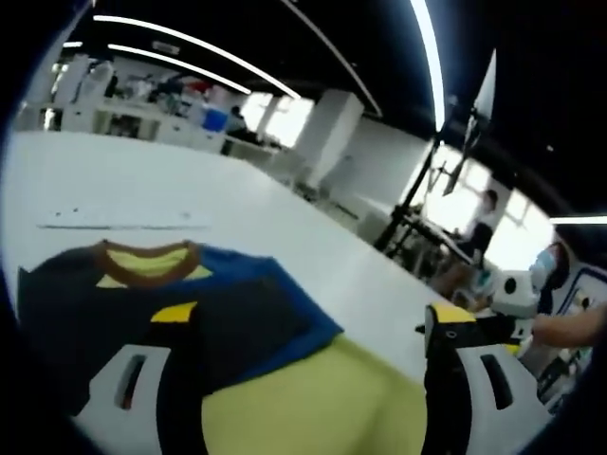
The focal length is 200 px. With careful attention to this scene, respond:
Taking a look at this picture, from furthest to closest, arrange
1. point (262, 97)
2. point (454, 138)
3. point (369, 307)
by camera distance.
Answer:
point (262, 97)
point (454, 138)
point (369, 307)

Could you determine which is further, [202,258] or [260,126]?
[260,126]

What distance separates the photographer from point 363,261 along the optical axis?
1.507 ft

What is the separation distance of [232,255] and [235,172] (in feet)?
1.668

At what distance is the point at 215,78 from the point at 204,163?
21.158ft

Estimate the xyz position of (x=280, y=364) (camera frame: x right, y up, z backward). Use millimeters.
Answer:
(-27, -120, -138)

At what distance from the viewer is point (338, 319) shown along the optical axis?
234 millimetres

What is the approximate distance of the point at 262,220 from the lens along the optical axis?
1.343 feet

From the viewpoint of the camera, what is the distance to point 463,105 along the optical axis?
84.77 inches

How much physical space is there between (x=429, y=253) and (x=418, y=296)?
5.785 ft

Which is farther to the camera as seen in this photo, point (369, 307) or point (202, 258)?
point (369, 307)

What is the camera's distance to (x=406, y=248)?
83.48 inches

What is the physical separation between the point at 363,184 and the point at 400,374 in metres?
4.576

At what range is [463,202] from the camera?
10.942 ft

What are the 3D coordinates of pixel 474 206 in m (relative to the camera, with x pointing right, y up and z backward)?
(3.403, 0.338, -3.204)

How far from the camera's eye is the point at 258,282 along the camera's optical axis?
0.228m

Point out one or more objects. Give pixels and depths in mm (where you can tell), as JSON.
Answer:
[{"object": "garment", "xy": [285, 399]}, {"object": "thin pale strip", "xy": [122, 220]}, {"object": "brown collar", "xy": [143, 261], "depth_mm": 153}, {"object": "dark stand", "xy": [408, 218], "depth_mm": 675}, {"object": "white table", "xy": [143, 172], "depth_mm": 326}]

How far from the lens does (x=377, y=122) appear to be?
4.346m
